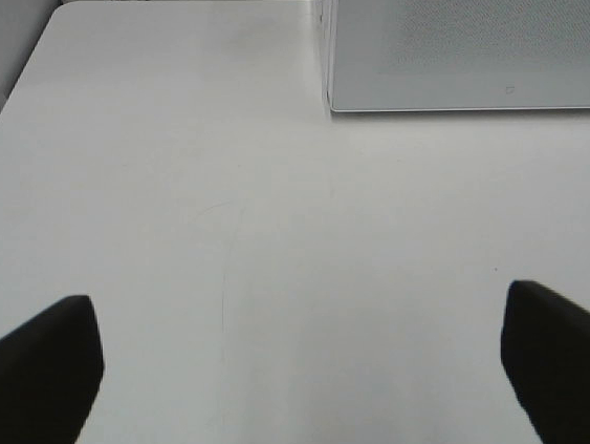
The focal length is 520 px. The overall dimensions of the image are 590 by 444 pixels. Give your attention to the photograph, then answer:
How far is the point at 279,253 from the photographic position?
43.5 cm

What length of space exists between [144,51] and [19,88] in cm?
14.4

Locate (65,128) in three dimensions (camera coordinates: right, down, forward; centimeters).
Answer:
(-23.7, -9.7, 54.1)

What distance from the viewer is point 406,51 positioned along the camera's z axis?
47.6 centimetres

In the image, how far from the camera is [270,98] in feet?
1.862

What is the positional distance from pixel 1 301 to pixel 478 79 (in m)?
0.462

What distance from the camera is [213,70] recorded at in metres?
0.602

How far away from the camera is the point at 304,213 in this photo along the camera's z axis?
46.3 cm

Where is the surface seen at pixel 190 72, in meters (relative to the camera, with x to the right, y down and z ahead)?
(-0.121, -0.173, 0.600)

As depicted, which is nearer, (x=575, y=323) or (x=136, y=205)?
(x=575, y=323)

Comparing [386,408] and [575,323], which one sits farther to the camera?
[386,408]

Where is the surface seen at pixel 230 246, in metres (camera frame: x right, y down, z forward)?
(-0.055, 0.020, 0.441)

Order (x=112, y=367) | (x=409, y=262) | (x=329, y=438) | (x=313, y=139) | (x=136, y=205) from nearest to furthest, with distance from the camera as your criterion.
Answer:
(x=329, y=438)
(x=112, y=367)
(x=409, y=262)
(x=136, y=205)
(x=313, y=139)

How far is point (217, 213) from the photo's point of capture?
18.30 inches

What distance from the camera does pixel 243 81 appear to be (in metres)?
0.588

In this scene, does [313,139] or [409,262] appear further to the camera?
[313,139]

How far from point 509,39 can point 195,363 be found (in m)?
0.389

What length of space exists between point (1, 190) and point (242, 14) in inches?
14.63

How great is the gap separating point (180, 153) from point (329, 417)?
29.1cm

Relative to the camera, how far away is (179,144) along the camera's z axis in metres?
0.524

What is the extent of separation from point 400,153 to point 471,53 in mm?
112

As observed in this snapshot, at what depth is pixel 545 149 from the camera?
0.506 meters

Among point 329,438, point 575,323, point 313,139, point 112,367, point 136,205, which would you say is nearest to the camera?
point 575,323
